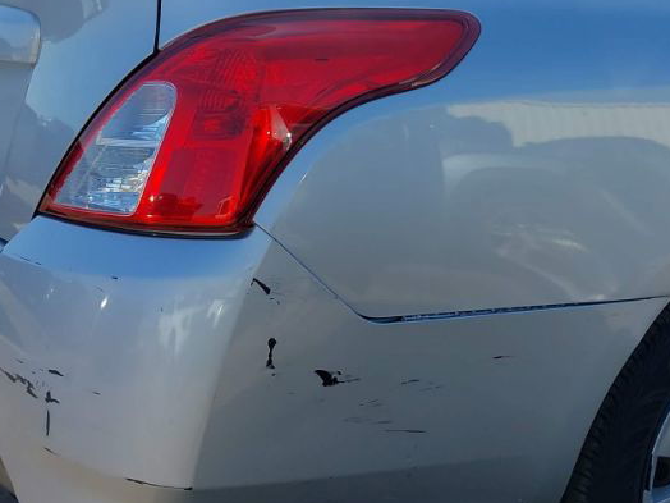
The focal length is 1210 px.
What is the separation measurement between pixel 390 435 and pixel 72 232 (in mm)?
521

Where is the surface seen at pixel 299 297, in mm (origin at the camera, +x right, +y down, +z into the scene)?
(-45, 59, 1577)

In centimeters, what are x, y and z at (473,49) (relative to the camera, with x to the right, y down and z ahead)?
(19, -28, 168)

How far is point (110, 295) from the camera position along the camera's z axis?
1.59m

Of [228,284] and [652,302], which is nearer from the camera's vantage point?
[228,284]

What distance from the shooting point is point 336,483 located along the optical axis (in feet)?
5.57

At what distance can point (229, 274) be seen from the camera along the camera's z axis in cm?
155

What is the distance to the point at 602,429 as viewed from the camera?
1869mm

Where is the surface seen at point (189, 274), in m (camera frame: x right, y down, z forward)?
(-0.18, 0.03, 1.55)

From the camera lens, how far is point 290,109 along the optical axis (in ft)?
5.21

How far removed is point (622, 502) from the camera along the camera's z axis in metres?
1.92

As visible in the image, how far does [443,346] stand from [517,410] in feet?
0.57

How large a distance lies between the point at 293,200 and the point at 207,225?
0.12m

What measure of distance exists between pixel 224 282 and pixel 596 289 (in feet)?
1.85

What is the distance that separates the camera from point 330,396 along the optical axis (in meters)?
1.64

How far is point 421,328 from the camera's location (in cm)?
166

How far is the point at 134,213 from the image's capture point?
1.63 metres

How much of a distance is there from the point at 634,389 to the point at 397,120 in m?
0.61

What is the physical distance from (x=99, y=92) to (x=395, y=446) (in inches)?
25.5
